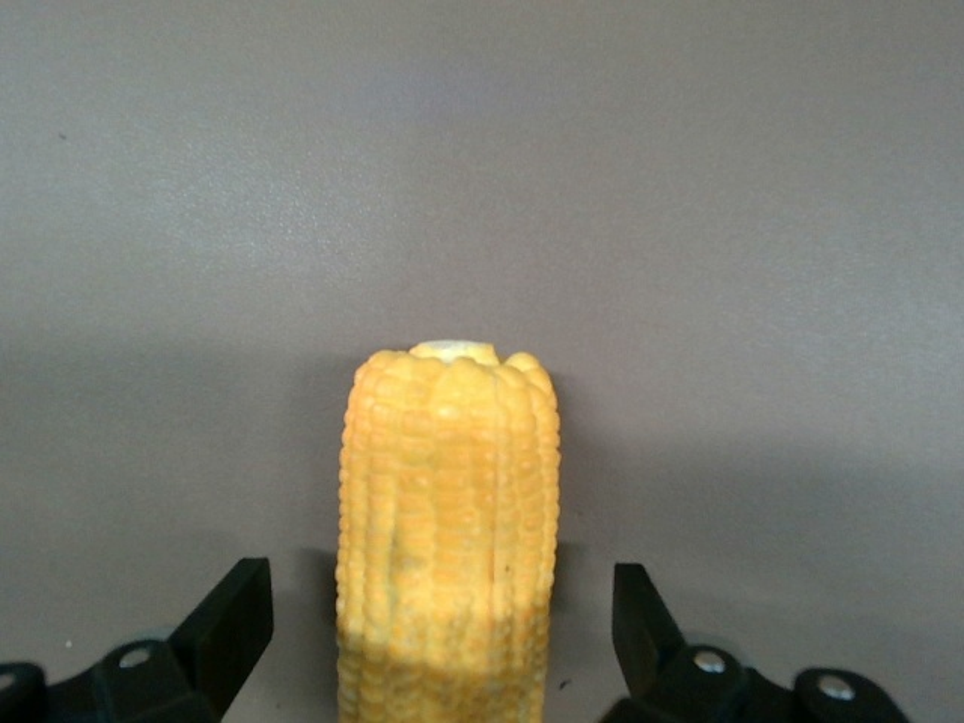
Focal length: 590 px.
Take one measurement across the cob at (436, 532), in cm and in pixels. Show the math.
Real span ≈ 4.9 cm
Endpoints: (339, 530), (555, 536)
Apparent span = √((555 − 339)² + (536 − 530)²) = 216 px
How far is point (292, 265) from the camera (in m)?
0.162
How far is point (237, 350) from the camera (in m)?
0.164
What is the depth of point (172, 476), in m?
0.166
